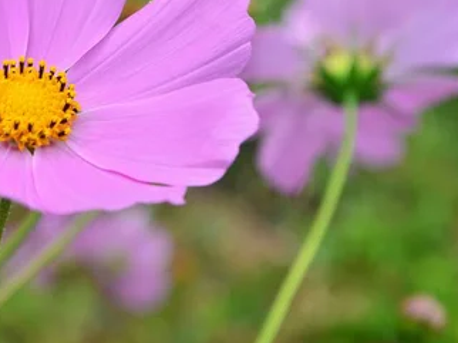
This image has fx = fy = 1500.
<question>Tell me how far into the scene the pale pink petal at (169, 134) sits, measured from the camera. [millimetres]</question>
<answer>220</answer>
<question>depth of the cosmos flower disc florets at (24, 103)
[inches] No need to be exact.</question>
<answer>9</answer>
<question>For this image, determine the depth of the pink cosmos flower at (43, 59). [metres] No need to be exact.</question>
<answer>0.25</answer>
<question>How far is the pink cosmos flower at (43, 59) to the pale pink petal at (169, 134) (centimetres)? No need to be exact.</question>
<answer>3</answer>
